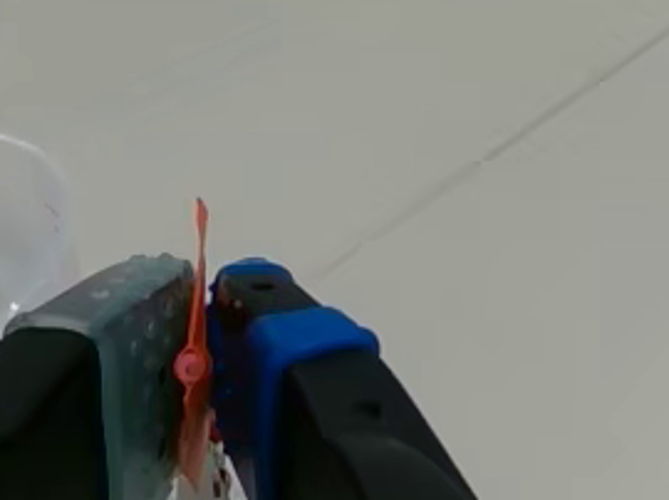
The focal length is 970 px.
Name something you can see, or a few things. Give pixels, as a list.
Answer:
- orange handle (196, 273)

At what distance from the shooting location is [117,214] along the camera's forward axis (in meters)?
0.41

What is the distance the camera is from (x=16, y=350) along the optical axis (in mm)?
96

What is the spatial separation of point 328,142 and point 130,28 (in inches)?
4.97

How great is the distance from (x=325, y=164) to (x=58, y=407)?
0.35 metres

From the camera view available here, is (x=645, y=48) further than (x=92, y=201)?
Yes

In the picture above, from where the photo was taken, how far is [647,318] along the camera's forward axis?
0.39 metres

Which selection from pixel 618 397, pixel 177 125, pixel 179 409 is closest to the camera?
pixel 179 409

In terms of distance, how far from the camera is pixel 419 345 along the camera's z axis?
378mm

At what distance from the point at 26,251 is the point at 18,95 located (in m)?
0.10

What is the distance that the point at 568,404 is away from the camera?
364 millimetres

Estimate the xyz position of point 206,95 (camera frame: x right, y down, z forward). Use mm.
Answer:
(-61, -73, 460)

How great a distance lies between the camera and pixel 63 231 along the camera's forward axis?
40.6 cm

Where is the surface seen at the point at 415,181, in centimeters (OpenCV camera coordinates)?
(3.5, -3.0, 42.9)

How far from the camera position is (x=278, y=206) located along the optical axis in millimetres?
418

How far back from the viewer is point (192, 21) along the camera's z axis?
0.49m

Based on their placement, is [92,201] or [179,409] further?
[92,201]

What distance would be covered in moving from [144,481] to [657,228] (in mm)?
343
